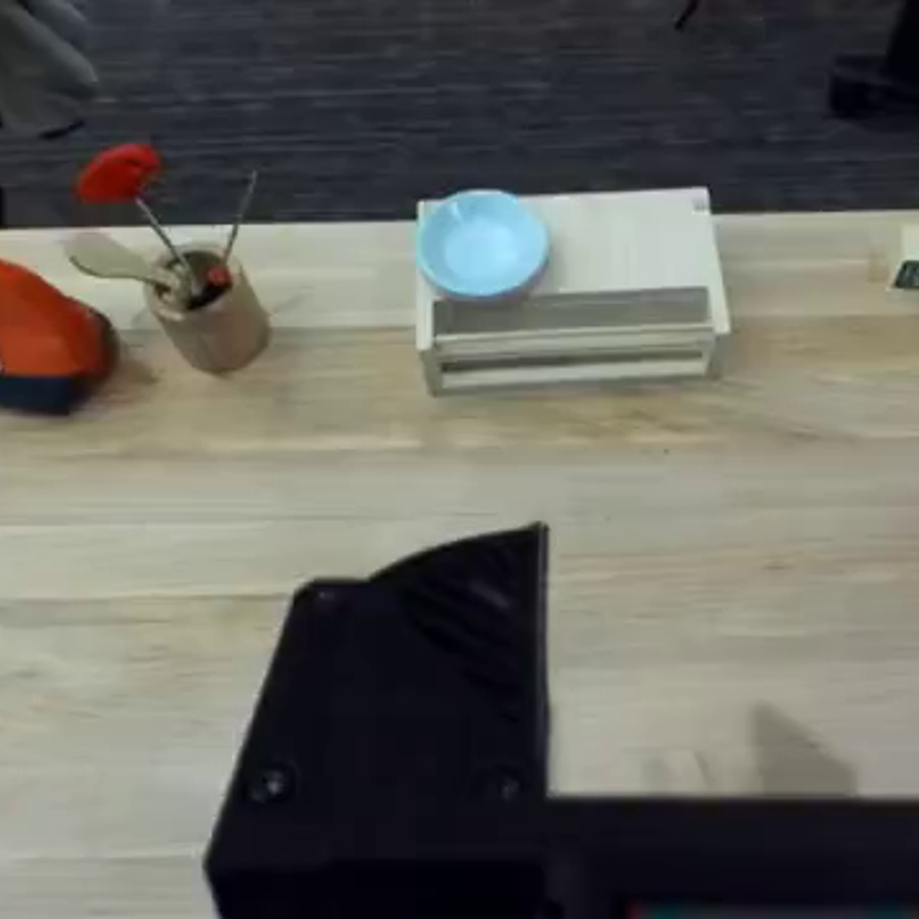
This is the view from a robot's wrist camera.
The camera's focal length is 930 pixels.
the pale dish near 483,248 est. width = 0.08 m.
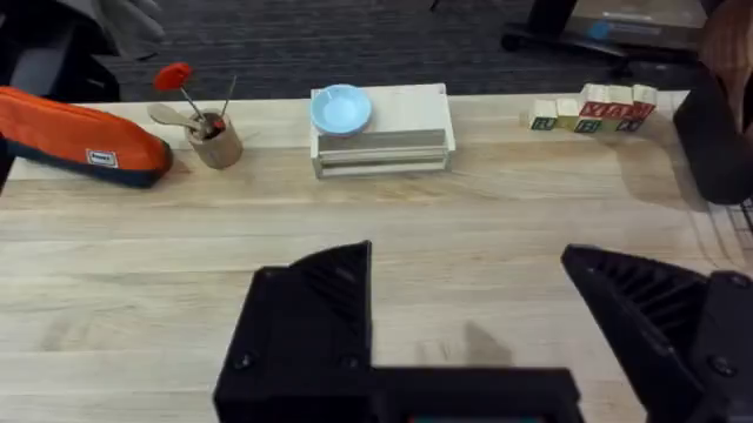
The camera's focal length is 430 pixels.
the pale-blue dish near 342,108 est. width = 0.08 m.
